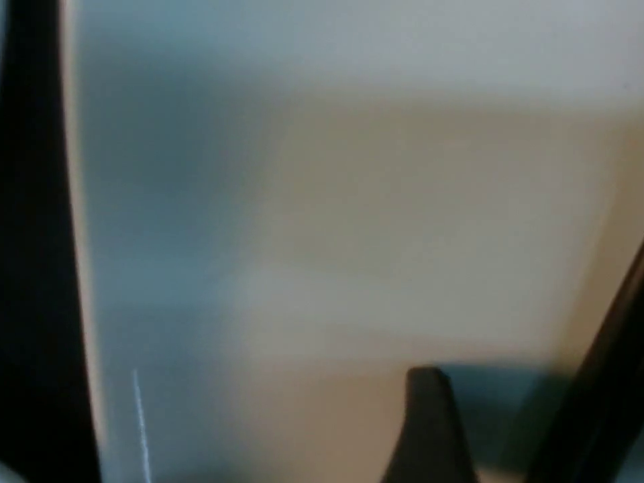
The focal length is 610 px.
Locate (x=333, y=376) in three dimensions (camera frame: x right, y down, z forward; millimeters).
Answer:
(2, 27, 120)

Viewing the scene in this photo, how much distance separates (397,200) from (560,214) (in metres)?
0.029

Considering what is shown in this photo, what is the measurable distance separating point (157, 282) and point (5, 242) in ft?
0.093

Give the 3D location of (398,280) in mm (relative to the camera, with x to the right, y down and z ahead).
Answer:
(14, 7, 113)

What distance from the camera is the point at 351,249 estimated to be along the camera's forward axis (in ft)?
0.367

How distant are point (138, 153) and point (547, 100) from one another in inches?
2.76

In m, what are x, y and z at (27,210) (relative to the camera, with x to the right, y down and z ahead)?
(-0.052, -0.006, 0.111)

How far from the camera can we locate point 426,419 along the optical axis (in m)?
0.092

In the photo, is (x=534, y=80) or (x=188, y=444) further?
(x=188, y=444)

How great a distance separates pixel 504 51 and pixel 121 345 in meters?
0.088

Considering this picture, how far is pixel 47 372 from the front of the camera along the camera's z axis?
4.78 inches

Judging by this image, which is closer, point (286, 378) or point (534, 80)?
point (534, 80)

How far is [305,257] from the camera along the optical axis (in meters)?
0.113

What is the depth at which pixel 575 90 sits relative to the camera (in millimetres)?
101

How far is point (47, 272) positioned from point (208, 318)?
30 mm

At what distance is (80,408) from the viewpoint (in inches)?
4.84

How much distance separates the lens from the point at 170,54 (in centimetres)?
10.1

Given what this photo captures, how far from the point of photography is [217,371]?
4.73 inches

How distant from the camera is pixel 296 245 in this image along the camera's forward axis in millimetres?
112
